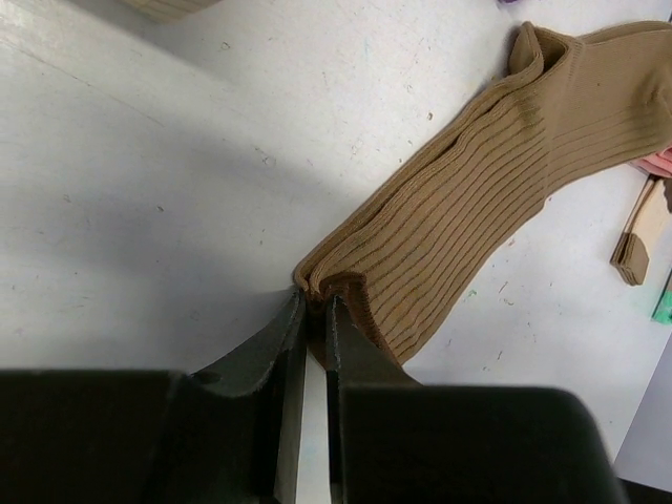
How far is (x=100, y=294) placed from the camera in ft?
0.368

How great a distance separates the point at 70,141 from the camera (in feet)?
0.322

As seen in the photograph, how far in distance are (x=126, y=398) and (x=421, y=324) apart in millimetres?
171

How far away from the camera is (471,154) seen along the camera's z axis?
0.181m

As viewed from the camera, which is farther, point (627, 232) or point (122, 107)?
point (627, 232)

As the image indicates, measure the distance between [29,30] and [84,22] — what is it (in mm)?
11

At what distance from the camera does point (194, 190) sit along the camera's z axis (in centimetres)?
11.9

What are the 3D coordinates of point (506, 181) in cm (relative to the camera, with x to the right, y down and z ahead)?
(8.3, -3.6, 19.8)

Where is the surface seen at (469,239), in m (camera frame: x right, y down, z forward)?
(0.065, -0.007, 0.198)

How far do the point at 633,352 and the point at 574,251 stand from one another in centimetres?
27.4

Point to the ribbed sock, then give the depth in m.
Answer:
[483, 189], 0.192 m

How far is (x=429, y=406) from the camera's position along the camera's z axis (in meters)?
0.033

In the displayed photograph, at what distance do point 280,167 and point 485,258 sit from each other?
0.422 feet

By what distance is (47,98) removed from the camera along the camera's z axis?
93 millimetres

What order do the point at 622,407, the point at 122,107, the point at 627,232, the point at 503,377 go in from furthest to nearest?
the point at 622,407, the point at 627,232, the point at 503,377, the point at 122,107

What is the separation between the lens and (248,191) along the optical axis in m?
0.129

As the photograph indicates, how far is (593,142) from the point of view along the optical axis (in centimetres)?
23.4

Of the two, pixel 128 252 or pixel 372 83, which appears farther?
pixel 372 83
